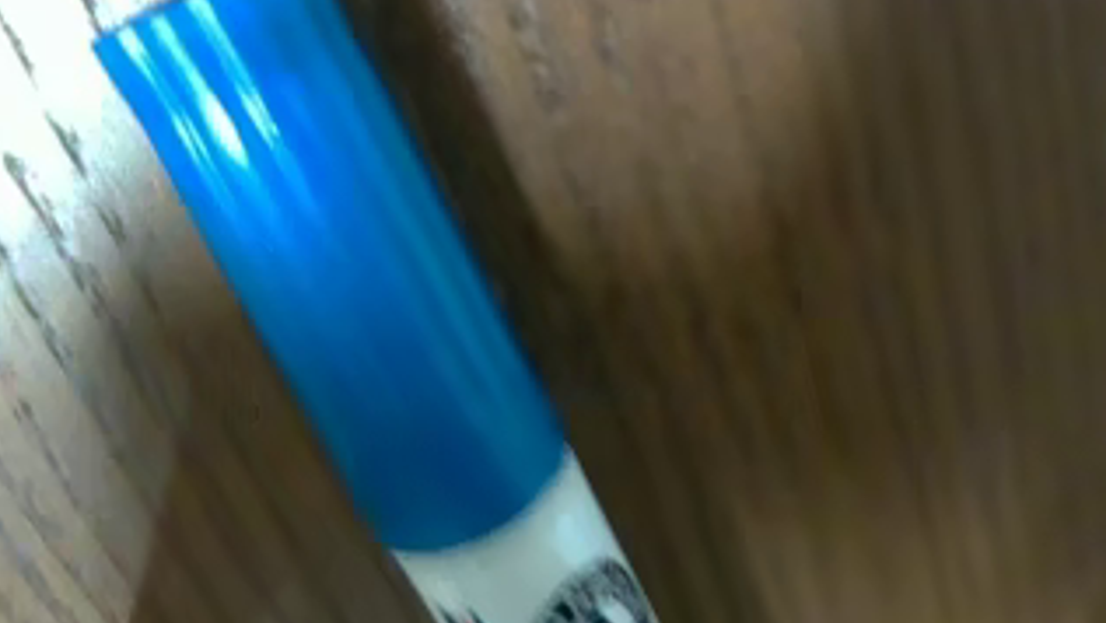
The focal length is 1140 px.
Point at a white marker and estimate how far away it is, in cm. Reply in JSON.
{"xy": [239, 68], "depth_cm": 6.4}
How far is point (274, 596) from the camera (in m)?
0.095
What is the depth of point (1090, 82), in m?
0.083
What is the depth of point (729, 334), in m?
0.089
